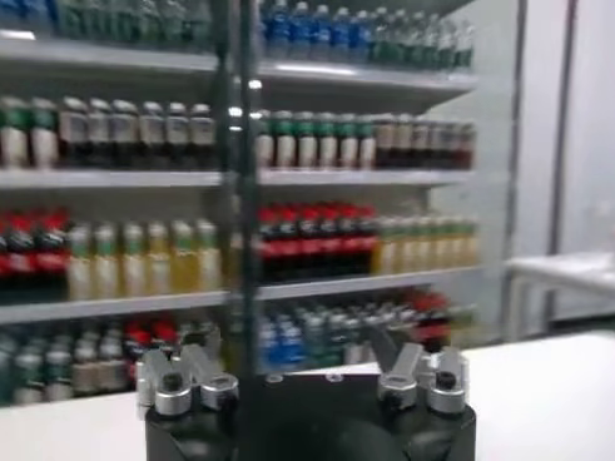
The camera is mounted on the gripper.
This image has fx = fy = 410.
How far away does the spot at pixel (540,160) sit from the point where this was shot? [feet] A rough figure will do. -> 8 feet
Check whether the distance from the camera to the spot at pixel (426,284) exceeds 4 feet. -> Yes
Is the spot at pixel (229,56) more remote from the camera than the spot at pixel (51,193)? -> No
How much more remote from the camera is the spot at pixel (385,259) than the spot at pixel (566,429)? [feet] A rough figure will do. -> 3 feet
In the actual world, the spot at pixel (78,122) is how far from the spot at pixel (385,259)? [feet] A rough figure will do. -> 3 feet
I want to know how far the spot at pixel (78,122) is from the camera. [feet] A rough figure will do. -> 4 feet
